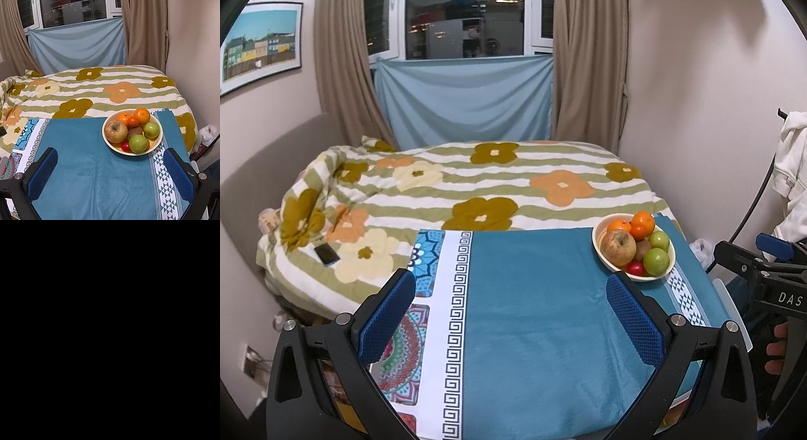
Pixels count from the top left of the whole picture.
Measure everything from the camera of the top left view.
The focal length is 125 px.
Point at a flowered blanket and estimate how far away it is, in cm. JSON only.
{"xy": [89, 90], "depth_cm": 99.9}
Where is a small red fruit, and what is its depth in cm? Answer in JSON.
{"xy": [126, 146], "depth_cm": 35.9}
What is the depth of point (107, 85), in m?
1.040
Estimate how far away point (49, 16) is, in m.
1.106
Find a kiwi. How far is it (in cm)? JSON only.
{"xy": [135, 132], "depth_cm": 36.9}
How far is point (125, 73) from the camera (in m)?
1.173
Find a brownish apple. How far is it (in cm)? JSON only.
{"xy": [115, 131], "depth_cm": 36.0}
